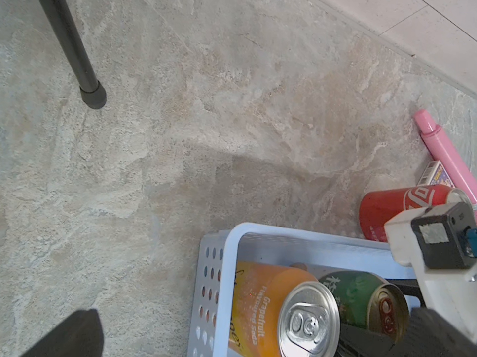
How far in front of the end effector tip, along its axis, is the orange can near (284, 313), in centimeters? 7.5 centimeters.
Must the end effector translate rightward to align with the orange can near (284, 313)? Yes.
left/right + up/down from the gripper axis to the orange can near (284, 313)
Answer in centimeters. Right: 1.8 centimeters; down: 10.0 centimeters.
